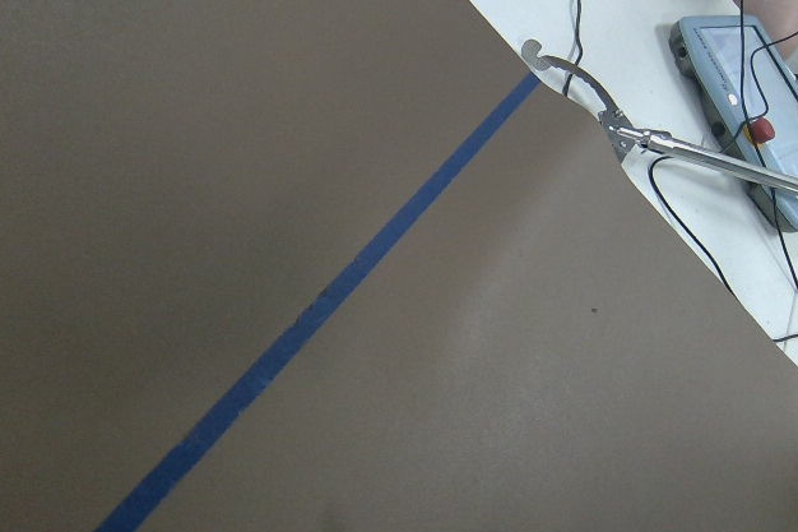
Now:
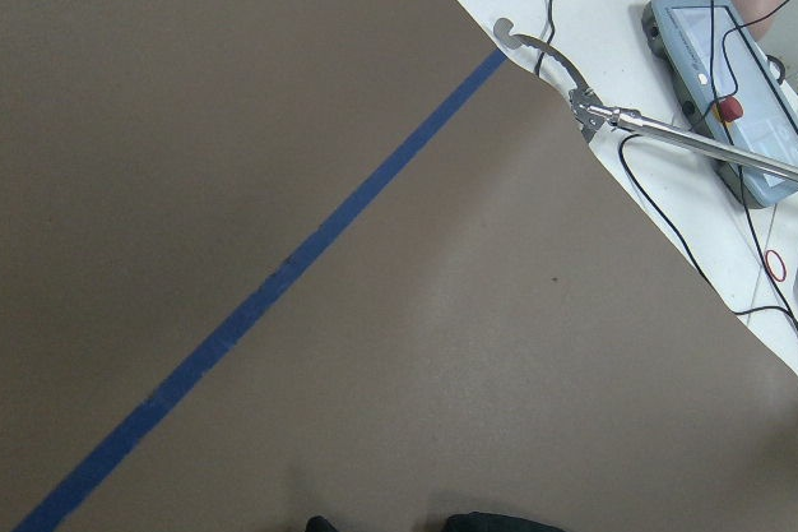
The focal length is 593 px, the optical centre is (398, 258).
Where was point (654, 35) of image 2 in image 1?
[682, 55]
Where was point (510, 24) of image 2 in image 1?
[538, 46]
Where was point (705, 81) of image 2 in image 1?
[735, 101]
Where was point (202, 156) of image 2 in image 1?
[239, 186]
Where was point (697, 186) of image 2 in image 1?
[729, 209]
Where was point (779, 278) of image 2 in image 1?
out of view
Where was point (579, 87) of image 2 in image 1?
[608, 109]
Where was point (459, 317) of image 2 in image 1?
[498, 350]
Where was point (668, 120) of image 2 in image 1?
[698, 142]
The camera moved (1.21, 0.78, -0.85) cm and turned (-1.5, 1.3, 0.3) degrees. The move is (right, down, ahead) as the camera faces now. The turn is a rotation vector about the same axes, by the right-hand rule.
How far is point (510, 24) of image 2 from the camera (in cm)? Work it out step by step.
Match in image 1: (538, 46)
Lens distortion: small
With the camera's turn undone = (538, 46) rotated by (1.5, -1.3, -0.3) degrees = (524, 29)
Shift in x = 524 - 510 = 14 px
Pixels from centre = 524 - 398 = 126 px
Depth = (focal length × move right - pixels from centre × move ahead) / shift = (593 × 1.21 - 126 × (-0.85)) / 14 = (717.53 - (-107.1)) / 14 = 824.63 / 14 = 58.9 cm
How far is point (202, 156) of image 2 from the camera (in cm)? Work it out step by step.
Match in image 1: (239, 186)
Lens distortion: small
With the camera's turn undone = (239, 186) rotated by (1.5, -1.3, -0.3) degrees = (223, 171)
Shift in x = 223 - 202 = 21 px
Pixels from centre = 223 - 398 = -175 px
Depth = (focal length × move right - pixels from centre × move ahead) / shift = (593 × 1.21 - (-175) × (-0.85)) / 21 = (717.53 - 148.75) / 21 = 568.78 / 21 = 27.1 cm
